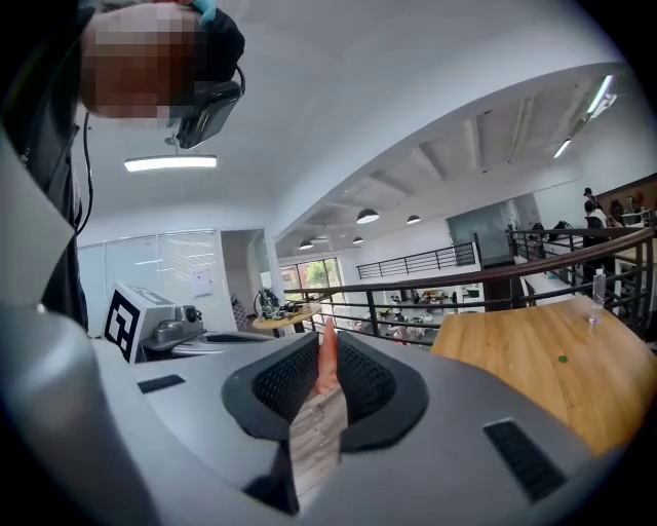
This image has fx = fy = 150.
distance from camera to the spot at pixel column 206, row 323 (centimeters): 201.4
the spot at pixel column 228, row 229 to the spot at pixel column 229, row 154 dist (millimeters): 1333
